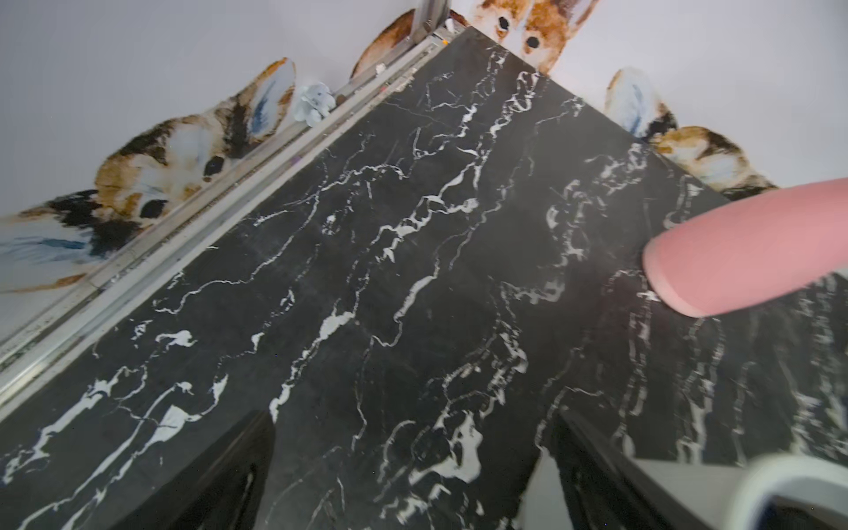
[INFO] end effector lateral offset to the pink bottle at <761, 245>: Right by 25 centimeters.
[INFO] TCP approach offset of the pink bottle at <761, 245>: 13 centimeters.
